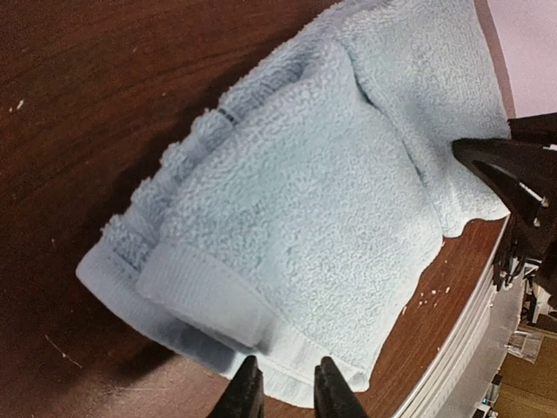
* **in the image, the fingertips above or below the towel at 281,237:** below
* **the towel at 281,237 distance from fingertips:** 4.8 centimetres
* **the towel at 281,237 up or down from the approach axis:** up
